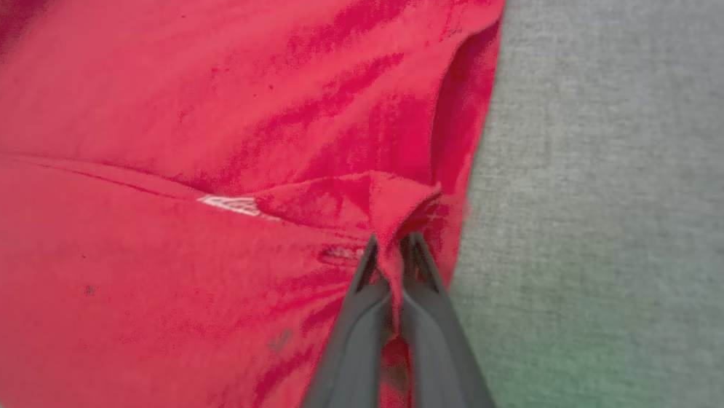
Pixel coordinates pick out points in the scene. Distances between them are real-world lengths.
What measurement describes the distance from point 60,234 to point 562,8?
0.657ft

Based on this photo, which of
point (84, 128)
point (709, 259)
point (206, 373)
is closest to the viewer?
point (709, 259)

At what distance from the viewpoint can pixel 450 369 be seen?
61 millimetres

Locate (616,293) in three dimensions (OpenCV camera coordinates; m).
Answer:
(0.067, 0.023, 0.087)

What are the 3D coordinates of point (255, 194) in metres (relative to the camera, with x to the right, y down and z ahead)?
(-0.035, -0.003, 0.121)

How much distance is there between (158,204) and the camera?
0.418 feet

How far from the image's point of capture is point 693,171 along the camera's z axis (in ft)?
0.300

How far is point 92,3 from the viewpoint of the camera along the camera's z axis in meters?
0.193

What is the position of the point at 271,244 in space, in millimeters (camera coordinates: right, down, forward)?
(-28, 12, 111)

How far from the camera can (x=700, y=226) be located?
8.7 cm

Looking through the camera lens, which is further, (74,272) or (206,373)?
(74,272)

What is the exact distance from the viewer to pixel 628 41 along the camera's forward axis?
110 mm

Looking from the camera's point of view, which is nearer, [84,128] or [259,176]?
[259,176]

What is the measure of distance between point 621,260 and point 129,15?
22.7 centimetres

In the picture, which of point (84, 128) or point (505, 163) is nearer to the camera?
point (505, 163)

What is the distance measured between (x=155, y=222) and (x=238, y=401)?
0.215 ft

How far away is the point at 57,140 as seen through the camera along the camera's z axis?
0.521 ft

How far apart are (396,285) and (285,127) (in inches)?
2.87

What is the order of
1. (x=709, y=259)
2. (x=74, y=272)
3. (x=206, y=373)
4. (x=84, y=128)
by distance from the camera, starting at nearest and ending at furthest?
(x=709, y=259) < (x=206, y=373) < (x=74, y=272) < (x=84, y=128)

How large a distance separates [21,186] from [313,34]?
13.3 cm

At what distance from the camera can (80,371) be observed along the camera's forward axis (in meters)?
0.119

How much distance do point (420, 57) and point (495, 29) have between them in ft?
0.093

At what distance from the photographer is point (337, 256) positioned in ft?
0.345
